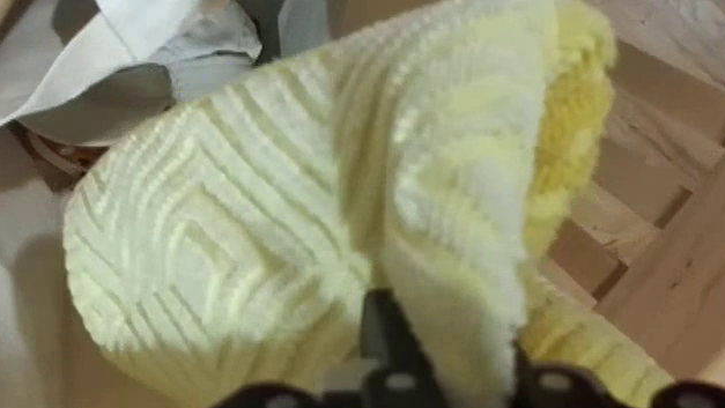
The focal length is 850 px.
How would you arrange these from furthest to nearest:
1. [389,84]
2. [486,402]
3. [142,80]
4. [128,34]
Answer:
[142,80]
[128,34]
[389,84]
[486,402]

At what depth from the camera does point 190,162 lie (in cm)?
17.7

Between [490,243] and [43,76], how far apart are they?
0.257 metres

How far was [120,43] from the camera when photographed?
33.5cm

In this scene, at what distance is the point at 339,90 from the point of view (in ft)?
0.554

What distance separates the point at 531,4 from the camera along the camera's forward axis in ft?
0.535

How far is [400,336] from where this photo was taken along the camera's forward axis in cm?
14.1

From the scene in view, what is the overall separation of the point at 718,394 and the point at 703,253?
0.289 m

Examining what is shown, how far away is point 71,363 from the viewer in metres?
0.466

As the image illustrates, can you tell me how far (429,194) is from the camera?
0.152m

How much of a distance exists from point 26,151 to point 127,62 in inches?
10.32

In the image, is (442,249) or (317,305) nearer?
(442,249)

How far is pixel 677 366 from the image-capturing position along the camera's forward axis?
385 mm

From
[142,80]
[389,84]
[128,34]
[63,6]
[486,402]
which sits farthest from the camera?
[142,80]

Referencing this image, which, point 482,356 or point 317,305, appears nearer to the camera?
point 482,356

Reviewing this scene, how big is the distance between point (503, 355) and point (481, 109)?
0.045 metres

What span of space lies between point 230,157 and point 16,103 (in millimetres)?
182

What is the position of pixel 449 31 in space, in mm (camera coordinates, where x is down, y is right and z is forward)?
(-32, 16, 162)

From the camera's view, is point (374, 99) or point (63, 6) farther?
point (63, 6)

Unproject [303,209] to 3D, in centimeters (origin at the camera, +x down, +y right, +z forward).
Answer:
(0.1, -1.2, 17.2)

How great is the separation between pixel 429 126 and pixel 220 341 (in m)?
0.064

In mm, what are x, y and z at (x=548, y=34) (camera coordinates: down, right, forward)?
(-31, 34, 162)

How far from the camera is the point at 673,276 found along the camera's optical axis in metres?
0.402
